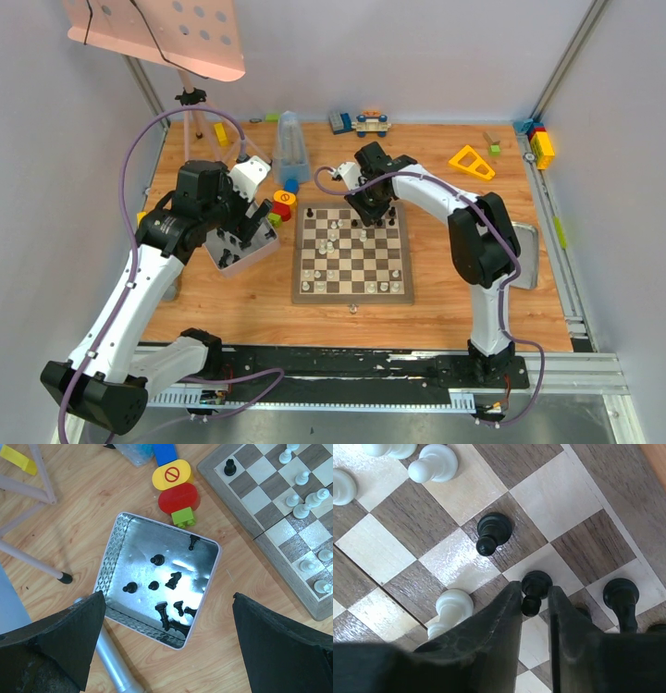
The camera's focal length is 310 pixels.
Is the arm lined up on the glossy wooden checkered board located at (643, 517), give or take 3 cm? (Y/N) N
Please say distance from gripper finger tip until the round-headed black pawn located at (535, 583). Report lengths in centimetres. Leave out the unit. 0.3
Along the gripper's pointing direction, would the glossy wooden checkered board located at (643, 517) lie beyond a 0.8 cm advance? (Y/N) Y
